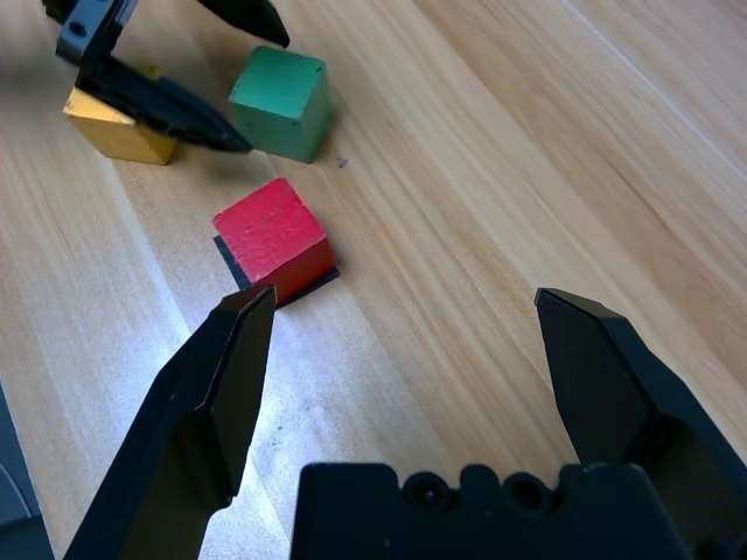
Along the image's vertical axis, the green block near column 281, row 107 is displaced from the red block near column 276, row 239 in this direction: up.
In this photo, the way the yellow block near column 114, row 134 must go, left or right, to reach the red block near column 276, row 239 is right.
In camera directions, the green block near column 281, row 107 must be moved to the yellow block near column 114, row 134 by 9.1 cm to the left, 1.1 cm down and 0.8 cm forward.
